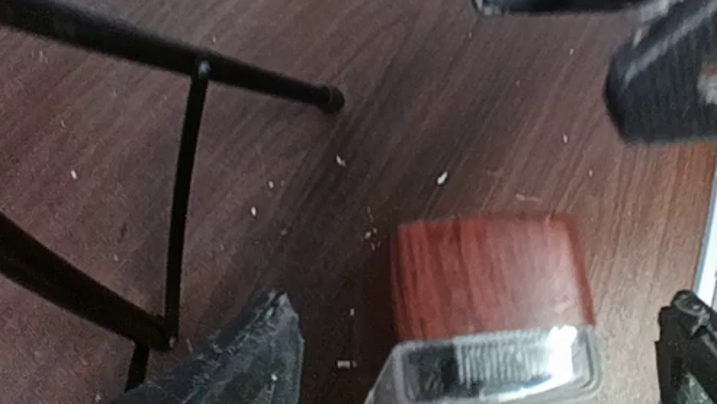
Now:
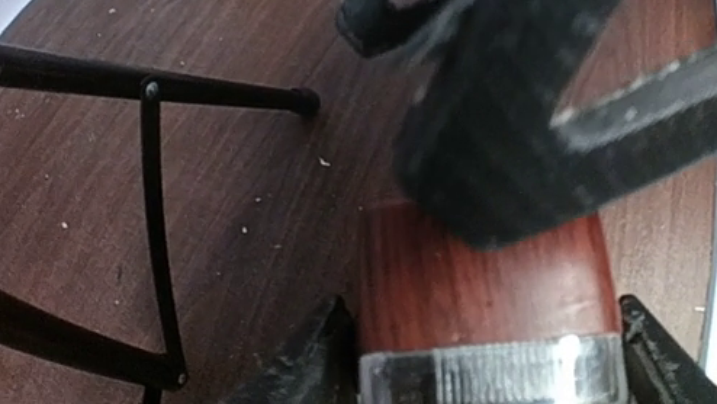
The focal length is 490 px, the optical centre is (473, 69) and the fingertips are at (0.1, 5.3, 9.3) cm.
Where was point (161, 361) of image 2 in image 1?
[155, 321]
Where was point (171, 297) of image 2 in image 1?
[180, 263]
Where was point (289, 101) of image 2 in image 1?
[314, 95]
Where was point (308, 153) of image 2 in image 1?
[326, 148]
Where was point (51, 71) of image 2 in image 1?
[117, 37]
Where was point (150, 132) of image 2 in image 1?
[194, 108]
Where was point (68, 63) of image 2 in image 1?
[118, 25]
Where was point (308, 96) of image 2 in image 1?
[334, 95]
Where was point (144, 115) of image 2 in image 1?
[192, 91]
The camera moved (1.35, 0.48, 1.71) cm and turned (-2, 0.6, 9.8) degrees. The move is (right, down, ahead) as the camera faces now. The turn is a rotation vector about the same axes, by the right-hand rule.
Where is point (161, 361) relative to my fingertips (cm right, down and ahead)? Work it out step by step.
In image 1: (155, 321)
Lens distortion: too large to triangulate
Depth by eye ≈ 18.0 cm
Right of the camera ≈ -15.6 cm
Down from the camera ≈ 14.5 cm
Offset = (right, down, depth) − fingertips = (-15.6, 14.5, 18.0) − (0.1, 5.3, 9.3) = (-15.7, 9.2, 8.7) cm
Between the fingers? no
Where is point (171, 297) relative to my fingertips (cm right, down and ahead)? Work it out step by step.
In image 1: (180, 263)
Lens distortion: too large to triangulate
Depth by eye ≈ 18.4 cm
Right of the camera ≈ -14.3 cm
Down from the camera ≈ 10.7 cm
Offset = (right, down, depth) − fingertips = (-14.3, 10.7, 18.4) − (0.1, 5.3, 9.3) = (-14.4, 5.4, 9.1) cm
Between the fingers? no
